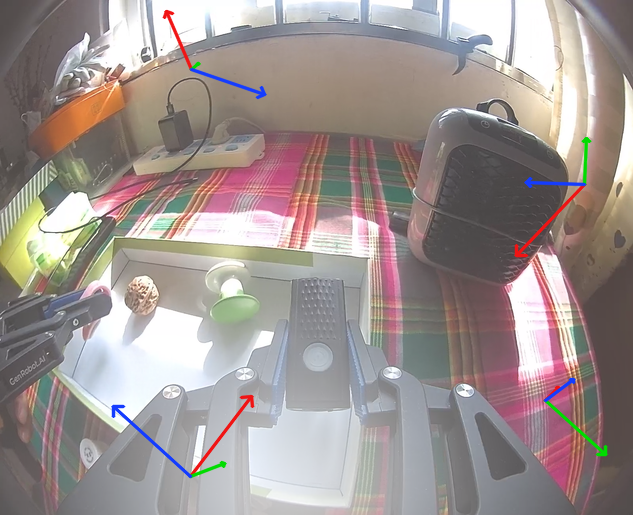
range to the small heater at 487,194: 12.3 centimetres
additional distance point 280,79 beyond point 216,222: 9.2 centimetres
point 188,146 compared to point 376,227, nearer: point 376,227
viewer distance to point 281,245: 21.6 centimetres
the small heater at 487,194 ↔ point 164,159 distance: 43.6 centimetres
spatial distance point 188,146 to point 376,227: 34.5 centimetres
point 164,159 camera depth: 32.5 centimetres
